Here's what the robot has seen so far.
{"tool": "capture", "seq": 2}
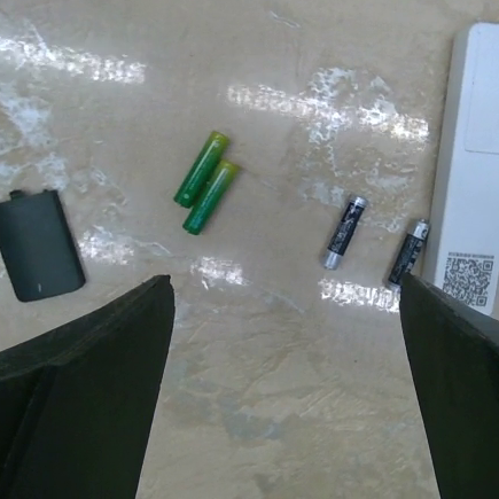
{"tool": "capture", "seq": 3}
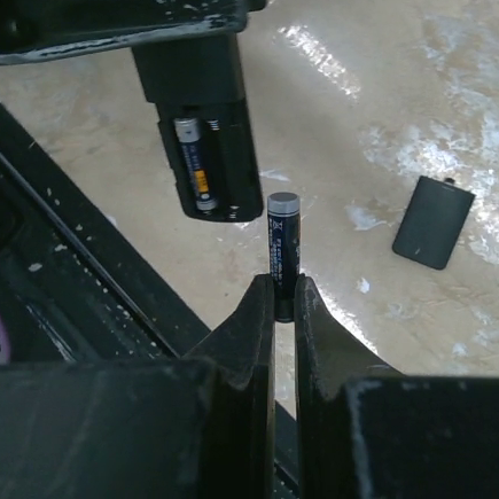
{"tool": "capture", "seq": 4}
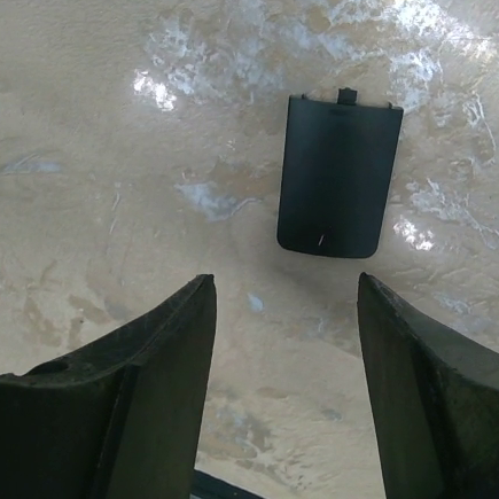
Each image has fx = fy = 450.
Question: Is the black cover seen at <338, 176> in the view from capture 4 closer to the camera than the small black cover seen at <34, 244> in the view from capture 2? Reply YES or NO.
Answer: YES

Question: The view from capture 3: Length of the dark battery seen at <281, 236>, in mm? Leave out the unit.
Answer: 38

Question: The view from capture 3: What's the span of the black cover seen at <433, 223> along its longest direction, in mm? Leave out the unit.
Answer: 60

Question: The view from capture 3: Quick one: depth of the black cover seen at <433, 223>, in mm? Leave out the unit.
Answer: 300

